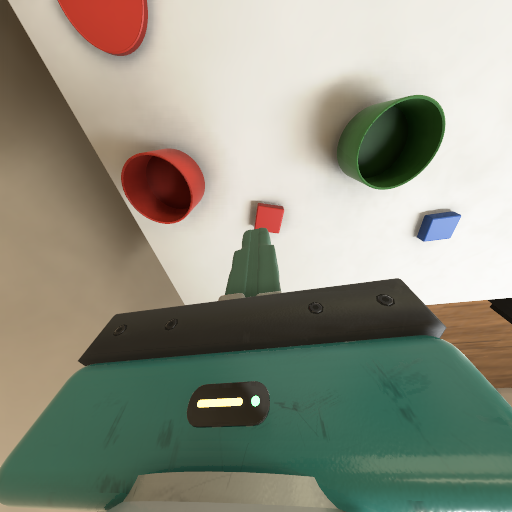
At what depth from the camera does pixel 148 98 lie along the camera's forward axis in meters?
0.177

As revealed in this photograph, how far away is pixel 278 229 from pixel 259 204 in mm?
41

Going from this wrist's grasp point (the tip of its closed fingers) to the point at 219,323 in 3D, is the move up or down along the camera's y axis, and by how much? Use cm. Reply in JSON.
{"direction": "down", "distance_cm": 3.7}

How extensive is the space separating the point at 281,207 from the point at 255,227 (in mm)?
41

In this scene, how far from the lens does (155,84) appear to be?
17.1cm

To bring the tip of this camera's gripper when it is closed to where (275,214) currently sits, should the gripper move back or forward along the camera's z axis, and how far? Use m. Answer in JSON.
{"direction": "forward", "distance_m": 0.074}

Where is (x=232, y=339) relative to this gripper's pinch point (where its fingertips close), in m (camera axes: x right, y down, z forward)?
(-0.009, 0.039, -0.097)

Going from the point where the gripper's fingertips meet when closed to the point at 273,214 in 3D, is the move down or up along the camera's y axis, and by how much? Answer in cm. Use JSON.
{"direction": "up", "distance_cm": 3.8}

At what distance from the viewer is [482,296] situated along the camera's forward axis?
0.316 meters

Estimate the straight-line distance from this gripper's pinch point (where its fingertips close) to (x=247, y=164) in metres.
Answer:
0.107

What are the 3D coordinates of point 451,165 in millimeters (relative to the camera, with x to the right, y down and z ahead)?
(219, -102, 203)

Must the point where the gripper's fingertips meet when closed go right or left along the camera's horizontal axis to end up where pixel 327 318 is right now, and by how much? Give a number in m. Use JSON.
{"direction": "right", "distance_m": 0.020}

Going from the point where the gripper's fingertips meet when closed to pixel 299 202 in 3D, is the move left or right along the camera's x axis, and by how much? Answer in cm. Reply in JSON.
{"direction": "right", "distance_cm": 5.4}

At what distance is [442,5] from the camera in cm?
14.1

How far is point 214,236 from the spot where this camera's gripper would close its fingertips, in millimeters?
127

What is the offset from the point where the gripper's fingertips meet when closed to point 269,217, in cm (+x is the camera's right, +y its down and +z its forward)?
(1.6, -3.5, 7.7)

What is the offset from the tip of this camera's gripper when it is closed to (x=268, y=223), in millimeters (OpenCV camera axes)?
(15, -28, 81)

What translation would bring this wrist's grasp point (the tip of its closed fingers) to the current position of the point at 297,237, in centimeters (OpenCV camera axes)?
(5.8, -1.2, 10.8)

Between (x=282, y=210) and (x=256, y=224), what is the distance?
0.122ft

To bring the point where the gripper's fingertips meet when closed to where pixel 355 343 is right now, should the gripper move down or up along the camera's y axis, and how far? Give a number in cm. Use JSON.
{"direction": "down", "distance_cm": 3.7}
